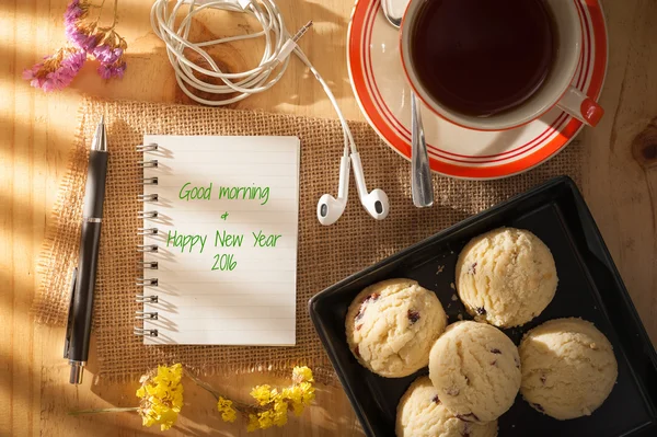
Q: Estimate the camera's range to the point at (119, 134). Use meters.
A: 0.495
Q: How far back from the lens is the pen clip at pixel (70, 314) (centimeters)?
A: 49.2
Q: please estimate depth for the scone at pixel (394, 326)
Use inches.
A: 17.9
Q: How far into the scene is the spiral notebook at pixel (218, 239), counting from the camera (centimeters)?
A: 49.4
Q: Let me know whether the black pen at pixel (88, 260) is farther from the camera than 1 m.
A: No
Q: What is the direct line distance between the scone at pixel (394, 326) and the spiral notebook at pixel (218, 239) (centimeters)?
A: 10.9
